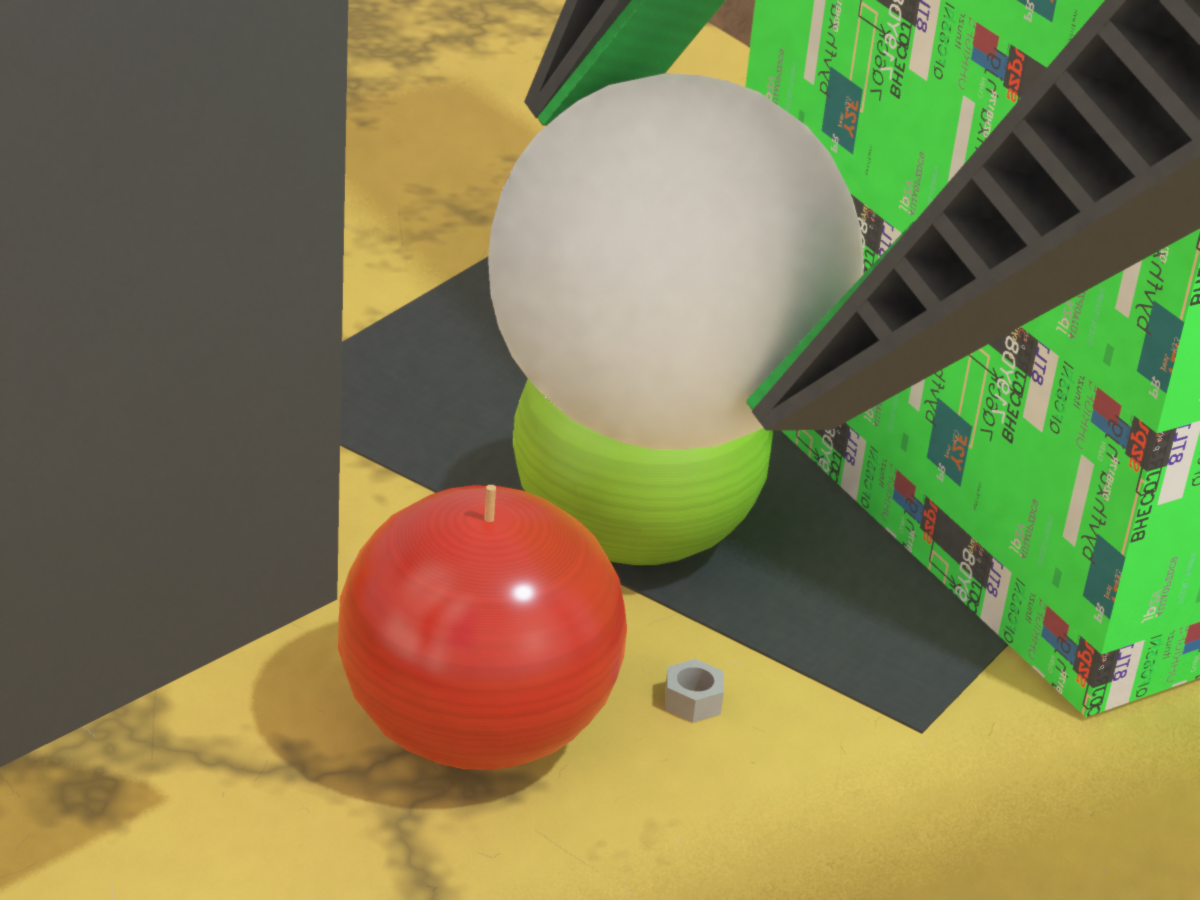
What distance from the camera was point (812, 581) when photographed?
28.61 inches

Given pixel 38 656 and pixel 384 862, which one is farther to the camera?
pixel 384 862

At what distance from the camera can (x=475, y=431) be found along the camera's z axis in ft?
2.563

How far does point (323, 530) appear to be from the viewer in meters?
0.559

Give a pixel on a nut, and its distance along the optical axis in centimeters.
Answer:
[696,681], 67.9 centimeters

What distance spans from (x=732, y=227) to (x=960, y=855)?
35.1 centimetres

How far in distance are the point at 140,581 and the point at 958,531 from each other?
28.7 centimetres

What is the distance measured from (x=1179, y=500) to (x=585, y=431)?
0.168 m

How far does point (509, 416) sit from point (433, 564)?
0.186 meters

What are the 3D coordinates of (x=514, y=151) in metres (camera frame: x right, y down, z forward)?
(-0.034, -0.120, 0.953)

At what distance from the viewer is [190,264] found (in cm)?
48.9

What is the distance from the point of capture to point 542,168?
330mm

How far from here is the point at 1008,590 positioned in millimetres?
701

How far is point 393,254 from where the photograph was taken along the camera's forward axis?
2.876ft

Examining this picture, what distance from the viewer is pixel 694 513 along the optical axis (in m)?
0.691

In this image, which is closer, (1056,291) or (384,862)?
(1056,291)

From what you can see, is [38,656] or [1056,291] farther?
[38,656]

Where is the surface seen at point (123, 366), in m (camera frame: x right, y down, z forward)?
(-0.098, -0.017, 0.488)
